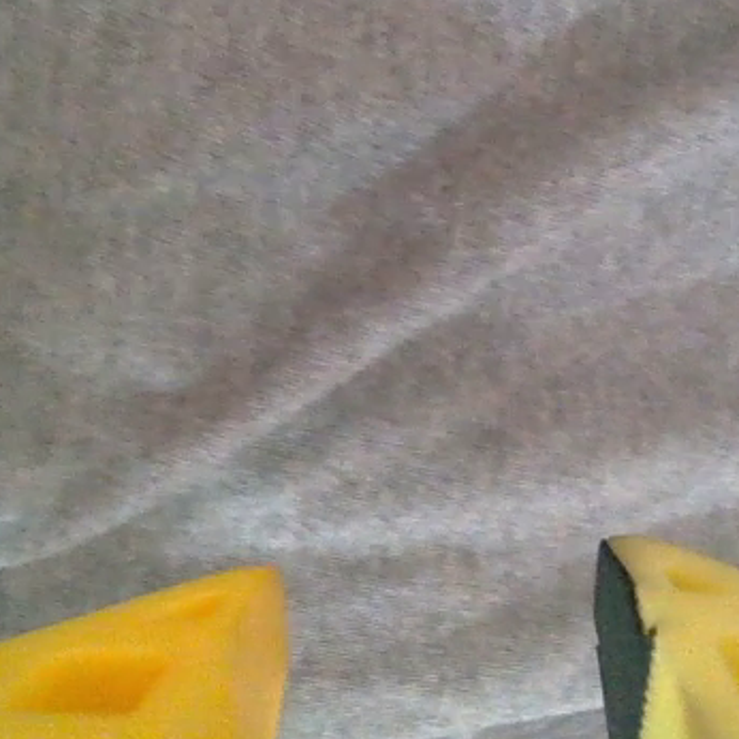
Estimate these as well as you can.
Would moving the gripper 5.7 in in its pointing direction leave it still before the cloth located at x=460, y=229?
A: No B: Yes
A
